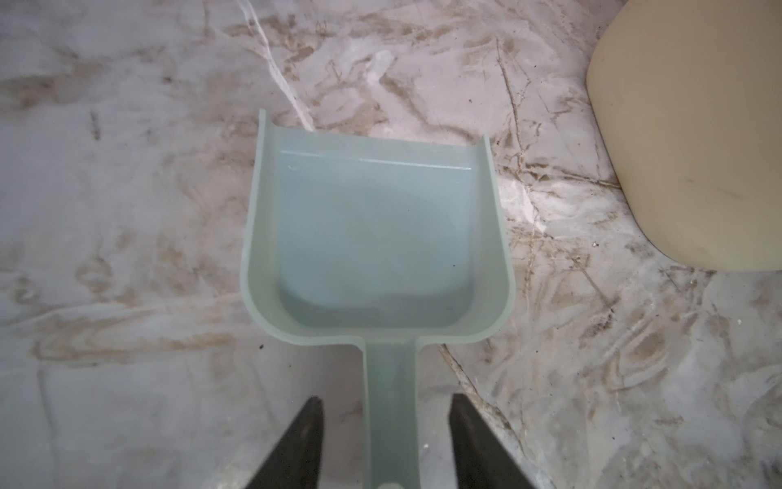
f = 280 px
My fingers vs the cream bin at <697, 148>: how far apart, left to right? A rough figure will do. 156 millimetres right
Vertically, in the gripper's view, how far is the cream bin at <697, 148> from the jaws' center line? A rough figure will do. 72 millimetres up
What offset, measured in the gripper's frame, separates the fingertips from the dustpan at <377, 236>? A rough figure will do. 3 millimetres left, 31 millimetres up and 76 millimetres forward
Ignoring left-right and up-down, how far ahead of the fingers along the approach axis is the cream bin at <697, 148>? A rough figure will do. 81 millimetres
